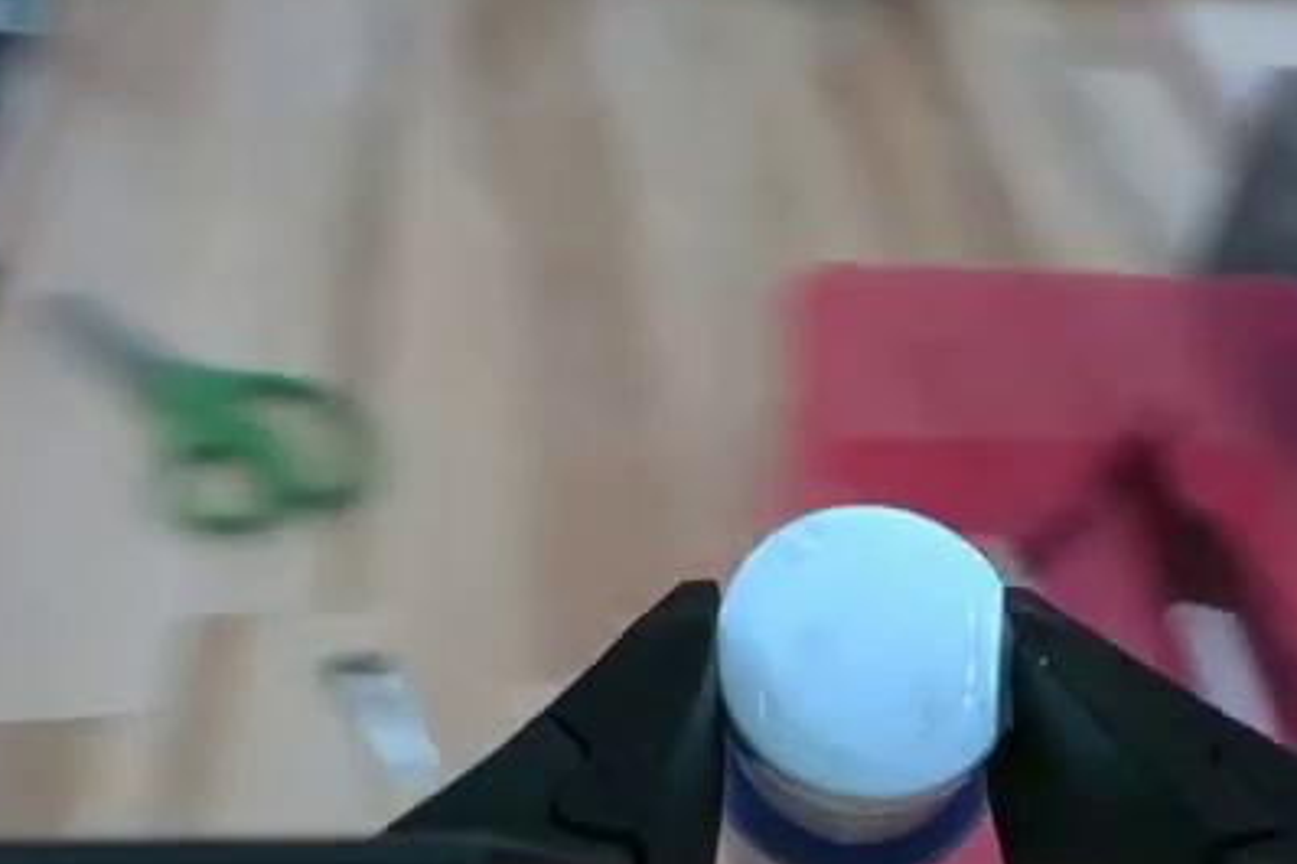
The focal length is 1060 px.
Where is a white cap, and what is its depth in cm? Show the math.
Location: (865, 595)
Edges: (860, 506), (860, 797)
Apparent size = 797 - 506 = 291 px
Physical size: about 2.5 cm
Depth = focal length * physical size / apparent size = 1060 * 2.5 / 291 = 9.1 cm
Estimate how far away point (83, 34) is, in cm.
42.3
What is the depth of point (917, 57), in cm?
49.9
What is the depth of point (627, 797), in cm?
6.5
